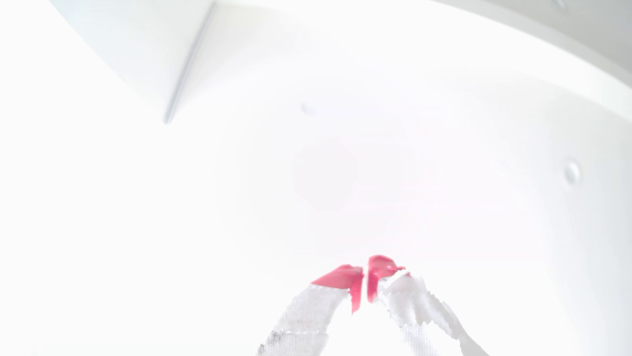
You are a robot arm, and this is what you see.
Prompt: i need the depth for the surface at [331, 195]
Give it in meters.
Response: 0.305

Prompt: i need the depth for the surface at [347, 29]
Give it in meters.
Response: 0.314

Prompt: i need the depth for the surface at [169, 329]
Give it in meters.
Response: 0.296

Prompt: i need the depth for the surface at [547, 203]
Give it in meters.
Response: 0.300

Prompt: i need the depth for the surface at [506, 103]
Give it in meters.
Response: 0.309

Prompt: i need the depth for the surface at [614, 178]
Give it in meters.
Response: 0.297

